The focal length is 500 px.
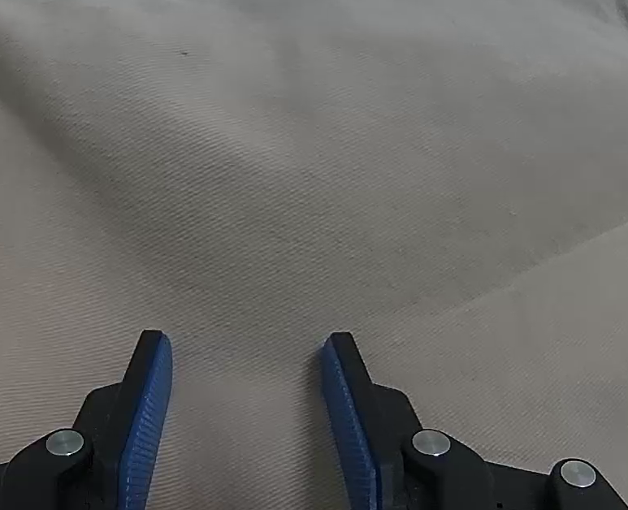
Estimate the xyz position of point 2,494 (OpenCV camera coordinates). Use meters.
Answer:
(-0.046, 0.038, 0.060)

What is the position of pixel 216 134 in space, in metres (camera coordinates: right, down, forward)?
(-0.026, -0.033, 0.133)

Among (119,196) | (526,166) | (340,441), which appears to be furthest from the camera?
(526,166)

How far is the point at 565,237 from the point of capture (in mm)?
143

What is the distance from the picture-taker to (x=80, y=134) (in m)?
0.13

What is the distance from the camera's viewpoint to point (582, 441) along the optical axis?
0.11 m

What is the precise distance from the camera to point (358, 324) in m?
0.12

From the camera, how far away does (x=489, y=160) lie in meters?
0.15

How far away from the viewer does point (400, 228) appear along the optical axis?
0.14 m

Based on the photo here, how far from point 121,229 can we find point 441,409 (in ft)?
0.30

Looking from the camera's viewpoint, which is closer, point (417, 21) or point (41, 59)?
point (41, 59)

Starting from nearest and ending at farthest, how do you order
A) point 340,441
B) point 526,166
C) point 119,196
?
point 340,441 → point 119,196 → point 526,166

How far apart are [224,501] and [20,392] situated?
5.4 centimetres

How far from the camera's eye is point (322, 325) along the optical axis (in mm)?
121

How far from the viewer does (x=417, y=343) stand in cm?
12.2

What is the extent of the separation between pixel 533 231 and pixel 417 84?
0.193ft

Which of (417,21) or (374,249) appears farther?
(417,21)

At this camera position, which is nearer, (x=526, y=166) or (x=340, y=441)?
(x=340, y=441)

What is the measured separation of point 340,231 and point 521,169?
6.5 centimetres

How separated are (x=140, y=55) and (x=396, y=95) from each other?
0.08 metres

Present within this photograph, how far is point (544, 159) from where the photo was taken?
0.15m

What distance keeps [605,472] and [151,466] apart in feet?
0.37

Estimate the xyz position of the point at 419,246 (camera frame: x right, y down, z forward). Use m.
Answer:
(0.029, -0.002, 0.134)
